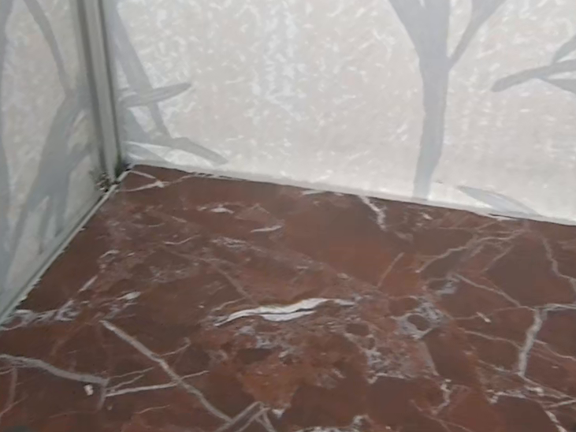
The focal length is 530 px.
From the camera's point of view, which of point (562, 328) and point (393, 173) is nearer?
point (562, 328)

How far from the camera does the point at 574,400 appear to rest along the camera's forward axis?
0.408m

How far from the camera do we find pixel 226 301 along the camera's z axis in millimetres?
477

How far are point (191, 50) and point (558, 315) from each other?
45.5cm

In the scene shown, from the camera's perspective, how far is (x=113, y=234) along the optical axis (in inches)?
21.27

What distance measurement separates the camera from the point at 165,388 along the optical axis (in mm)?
407

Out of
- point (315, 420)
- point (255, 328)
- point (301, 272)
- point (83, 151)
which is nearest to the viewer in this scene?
point (315, 420)

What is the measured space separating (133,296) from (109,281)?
0.100ft

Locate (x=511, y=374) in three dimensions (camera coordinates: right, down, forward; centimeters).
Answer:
(17.5, 11.3, 42.5)

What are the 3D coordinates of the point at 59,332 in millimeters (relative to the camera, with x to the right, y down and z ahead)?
(-182, 84, 443)

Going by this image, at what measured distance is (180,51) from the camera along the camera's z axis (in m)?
0.602

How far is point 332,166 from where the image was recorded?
0.646 m

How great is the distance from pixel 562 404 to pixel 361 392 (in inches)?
5.91

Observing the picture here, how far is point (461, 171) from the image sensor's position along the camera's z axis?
62.0 cm

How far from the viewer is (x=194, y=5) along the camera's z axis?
571 mm

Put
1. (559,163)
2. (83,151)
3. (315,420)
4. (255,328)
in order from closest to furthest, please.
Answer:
(315,420) < (255,328) < (559,163) < (83,151)

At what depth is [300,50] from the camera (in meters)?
0.577

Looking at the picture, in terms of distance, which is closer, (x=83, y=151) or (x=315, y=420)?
(x=315, y=420)

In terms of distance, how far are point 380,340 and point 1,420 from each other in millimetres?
280

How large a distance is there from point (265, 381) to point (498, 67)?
1.256 feet

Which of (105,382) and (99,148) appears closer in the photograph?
(105,382)

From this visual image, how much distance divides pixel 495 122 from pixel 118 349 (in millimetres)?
439

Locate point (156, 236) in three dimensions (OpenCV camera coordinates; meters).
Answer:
(-0.130, 0.017, 0.540)
